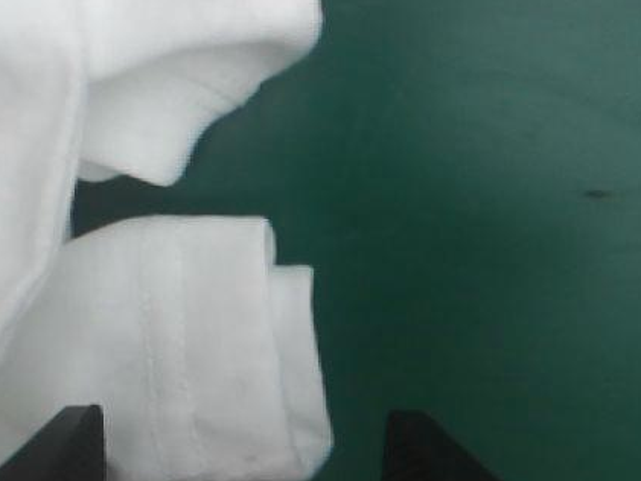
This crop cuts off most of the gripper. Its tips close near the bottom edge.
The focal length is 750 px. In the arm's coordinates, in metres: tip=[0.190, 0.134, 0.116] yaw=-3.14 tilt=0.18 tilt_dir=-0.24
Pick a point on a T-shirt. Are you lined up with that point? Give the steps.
T-shirt: at (206, 376)
Spot straight below the gripper: (252, 428)
Error right in the picture ≈ -0.008 m
Error up in the picture ≈ 0.009 m
Picture right, in the arm's axes = (cos(yaw), sin(yaw)) = (cos(-3.14), sin(-3.14)) = (-1.000, -0.002)
Picture up, in the arm's axes = (-sin(yaw), cos(yaw)) = (0.002, -1.000)
Move = error right × picture right + error up × picture up = -0.008 × (-1.000, -0.002) + 0.009 × (0.002, -1.000) = (0.008, -0.009) m
New position = tip + move = (0.190, 0.134) + (0.008, -0.009) = (0.198, 0.125) m
Distance to move = √(0.008² + (-0.009)²) = 0.012 m
Lined up (within 0.02 m)? 0.012 < 0.02, so yes
